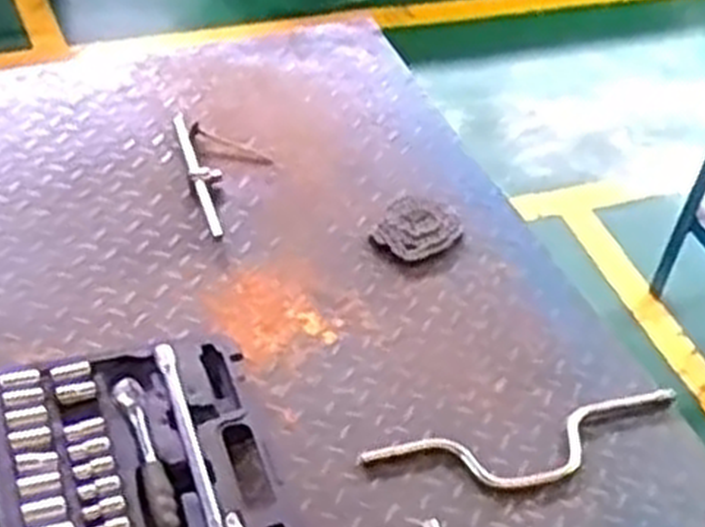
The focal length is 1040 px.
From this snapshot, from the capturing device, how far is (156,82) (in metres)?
1.51

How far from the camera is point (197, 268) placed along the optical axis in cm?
125.0

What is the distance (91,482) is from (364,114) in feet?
2.39

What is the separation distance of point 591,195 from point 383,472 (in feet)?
5.25

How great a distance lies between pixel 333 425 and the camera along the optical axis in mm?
1084

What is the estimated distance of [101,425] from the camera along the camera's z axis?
1.02m

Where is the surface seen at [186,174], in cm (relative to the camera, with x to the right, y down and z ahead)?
(-21.1, -11.0, 135.9)

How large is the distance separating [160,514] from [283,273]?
0.39 m

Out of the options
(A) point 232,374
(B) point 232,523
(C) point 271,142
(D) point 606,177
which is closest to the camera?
(B) point 232,523

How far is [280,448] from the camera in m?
1.04

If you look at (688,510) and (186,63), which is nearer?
(688,510)

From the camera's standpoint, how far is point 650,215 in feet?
8.13

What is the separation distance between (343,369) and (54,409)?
31.1 cm

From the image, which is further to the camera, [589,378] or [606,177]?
[606,177]

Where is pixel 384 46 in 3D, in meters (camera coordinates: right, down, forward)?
(0.049, -0.319, 1.604)

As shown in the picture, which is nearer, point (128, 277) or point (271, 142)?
point (128, 277)

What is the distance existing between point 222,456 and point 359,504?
0.14m

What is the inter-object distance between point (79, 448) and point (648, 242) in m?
1.77

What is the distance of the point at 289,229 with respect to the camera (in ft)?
4.28

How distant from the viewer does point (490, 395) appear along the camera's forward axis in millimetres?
1131

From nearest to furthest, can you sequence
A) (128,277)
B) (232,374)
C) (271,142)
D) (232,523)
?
(232,523) → (232,374) → (128,277) → (271,142)

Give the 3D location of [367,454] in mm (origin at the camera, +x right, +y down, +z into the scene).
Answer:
(16, 198, 1058)

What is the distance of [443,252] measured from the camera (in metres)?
1.30
